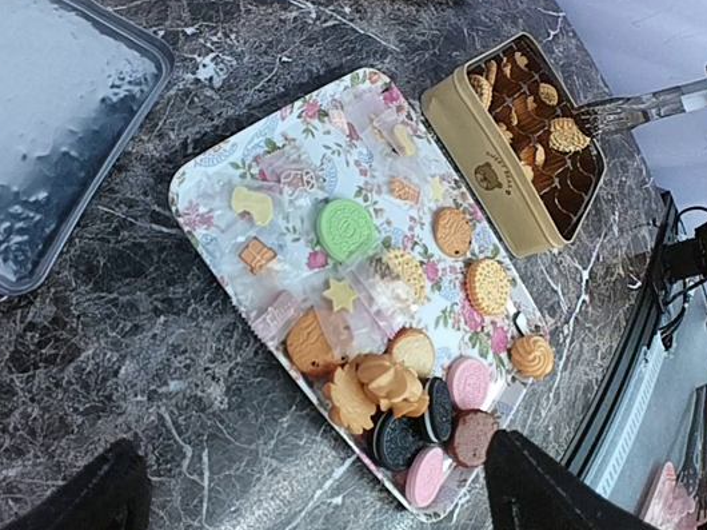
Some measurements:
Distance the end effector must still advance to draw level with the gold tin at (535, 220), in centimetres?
26.6 cm.

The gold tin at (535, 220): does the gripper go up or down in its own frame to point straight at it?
Down.

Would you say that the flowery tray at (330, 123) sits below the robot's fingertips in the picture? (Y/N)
N.

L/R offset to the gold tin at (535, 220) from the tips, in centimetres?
Right 18.9 cm.

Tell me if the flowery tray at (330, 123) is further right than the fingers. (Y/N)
Y.

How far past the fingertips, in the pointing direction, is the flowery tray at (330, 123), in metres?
0.268 m.

